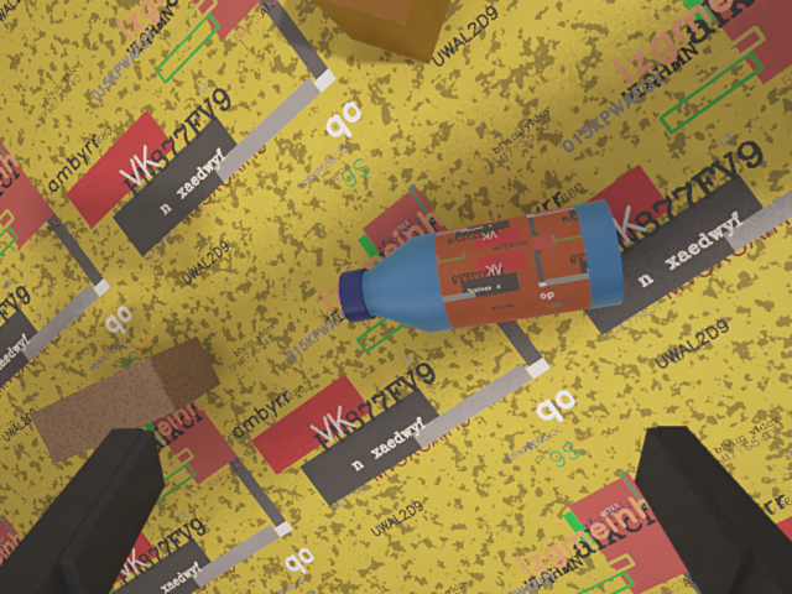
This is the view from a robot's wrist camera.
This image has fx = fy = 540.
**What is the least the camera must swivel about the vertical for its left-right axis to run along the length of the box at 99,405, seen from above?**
Roughly 26 deg.

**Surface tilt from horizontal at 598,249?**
Roughly 12 deg.

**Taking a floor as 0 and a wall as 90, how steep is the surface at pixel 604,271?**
Roughly 12 deg.

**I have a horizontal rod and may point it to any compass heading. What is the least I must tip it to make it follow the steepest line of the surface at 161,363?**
Roughly 89 deg.

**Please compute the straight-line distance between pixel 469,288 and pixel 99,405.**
Roughly 24.1 centimeters.

